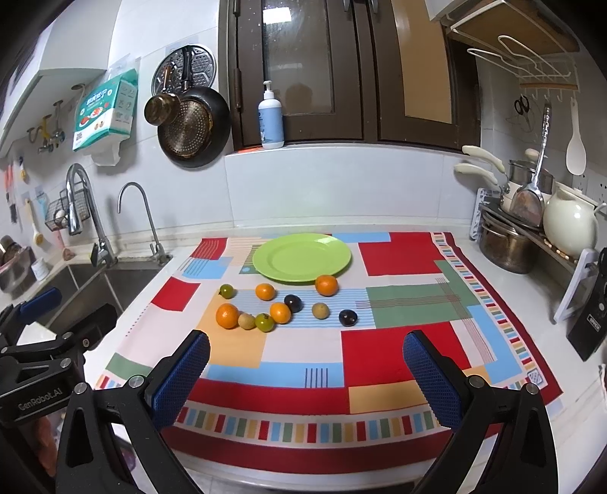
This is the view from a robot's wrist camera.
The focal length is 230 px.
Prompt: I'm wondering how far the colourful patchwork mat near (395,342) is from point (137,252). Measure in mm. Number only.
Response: 803

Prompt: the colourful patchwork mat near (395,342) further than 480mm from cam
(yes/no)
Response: No.

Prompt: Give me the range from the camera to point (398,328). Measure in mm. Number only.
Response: 336

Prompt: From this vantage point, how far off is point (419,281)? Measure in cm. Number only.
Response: 43.8

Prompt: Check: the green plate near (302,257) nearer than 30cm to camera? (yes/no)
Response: No.

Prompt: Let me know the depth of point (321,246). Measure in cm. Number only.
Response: 57.5

